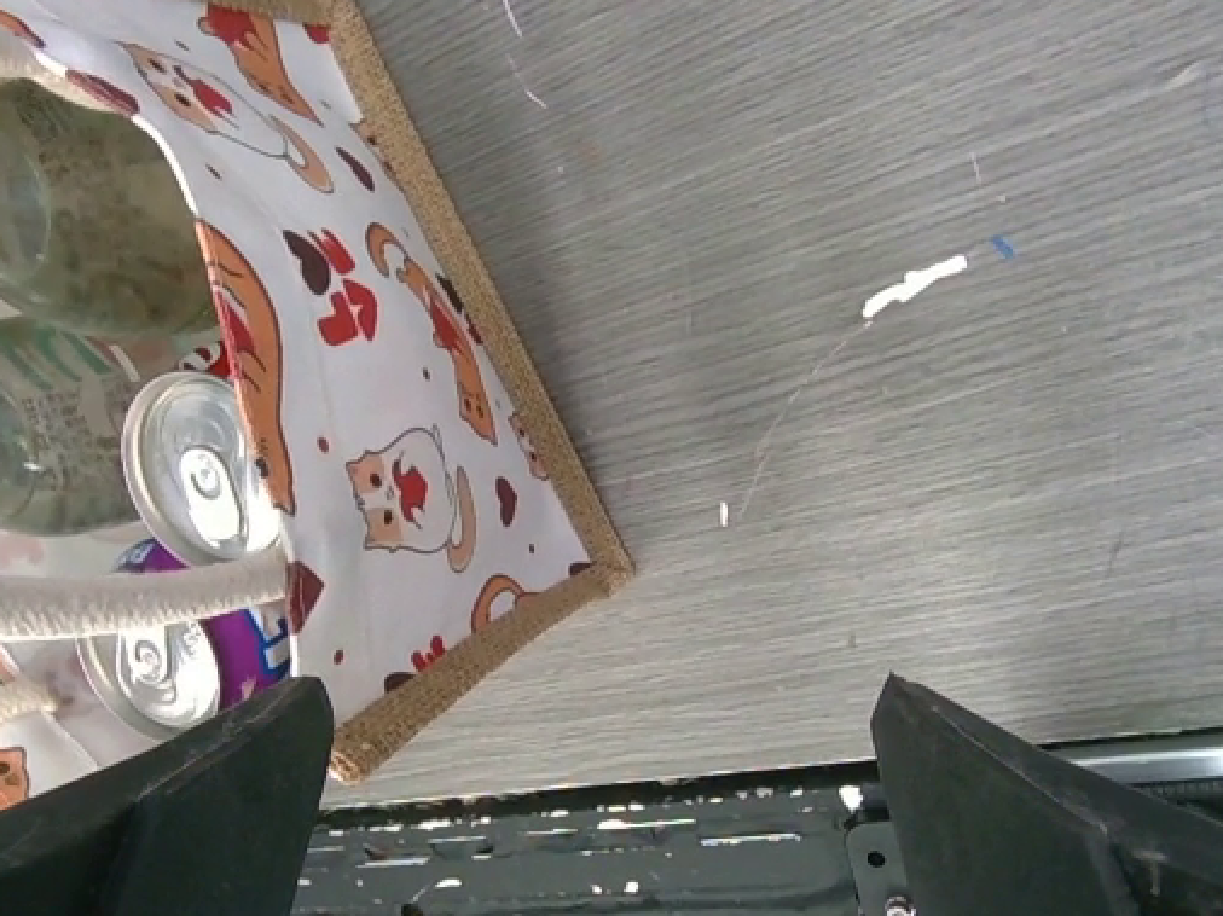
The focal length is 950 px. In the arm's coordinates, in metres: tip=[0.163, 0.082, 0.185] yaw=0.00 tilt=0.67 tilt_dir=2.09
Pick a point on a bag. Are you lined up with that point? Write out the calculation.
Bag: at (375, 354)
Spot straight below the gripper: (808, 488)
Offset right in the picture ≈ -0.089 m
Offset up in the picture ≈ 0.047 m
Picture right, in the arm's axes = (cos(yaw), sin(yaw)) = (cos(0.00), sin(0.00)) = (1.000, 0.000)
Picture up, in the arm's axes = (-sin(yaw), cos(yaw)) = (0.000, 1.000)
Move = offset right × picture right + offset up × picture up = -0.089 × (1.000, 0.000) + 0.047 × (0.000, 1.000) = (-0.089, 0.047) m
New position = tip + move = (0.163, 0.082) + (-0.089, 0.047) = (0.074, 0.129) m
Distance to move = √((-0.089)² + 0.047²) = 0.101 m
Lined up (within 0.02 m)? 0.101 ≥ 0.02, so no
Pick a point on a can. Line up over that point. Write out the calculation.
Can: at (167, 675)
Spot straight below the gripper: (808, 488)
Offset right in the picture ≈ -0.160 m
Offset up in the picture ≈ -0.044 m
Picture right, in the arm's axes = (cos(yaw), sin(yaw)) = (cos(0.00), sin(0.00)) = (1.000, 0.000)
Picture up, in the arm's axes = (-sin(yaw), cos(yaw)) = (0.000, 1.000)
Move = offset right × picture right + offset up × picture up = -0.160 × (1.000, 0.000) + (-0.044) × (0.000, 1.000) = (-0.160, -0.044) m
New position = tip + move = (0.163, 0.082) + (-0.160, -0.044) = (0.003, 0.038) m
Distance to move = √((-0.160)² + (-0.044)²) = 0.166 m
Lined up to begin with (within 0.02 m)? 0.166 ≥ 0.02, so no
